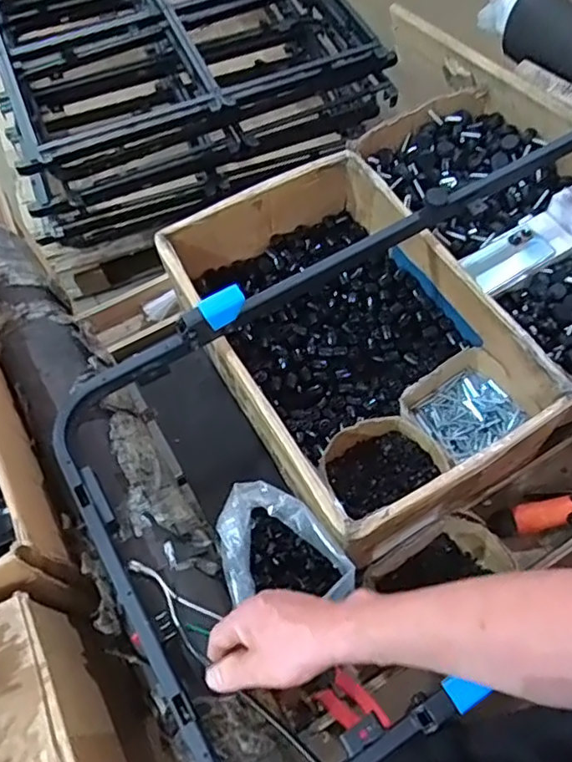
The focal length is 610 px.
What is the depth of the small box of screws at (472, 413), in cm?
87.1
